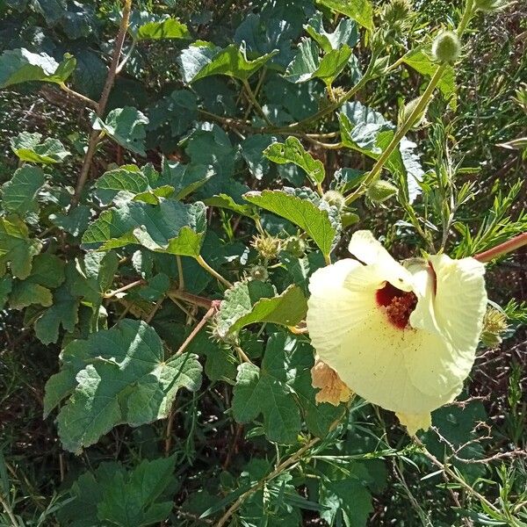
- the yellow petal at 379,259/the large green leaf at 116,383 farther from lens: the large green leaf
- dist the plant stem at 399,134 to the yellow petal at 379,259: 95 mm
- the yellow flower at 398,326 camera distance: 558 mm
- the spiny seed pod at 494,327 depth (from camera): 602 mm
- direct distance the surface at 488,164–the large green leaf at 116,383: 354 mm
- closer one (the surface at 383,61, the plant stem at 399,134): the plant stem at 399,134
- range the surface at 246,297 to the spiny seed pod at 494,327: 144 mm
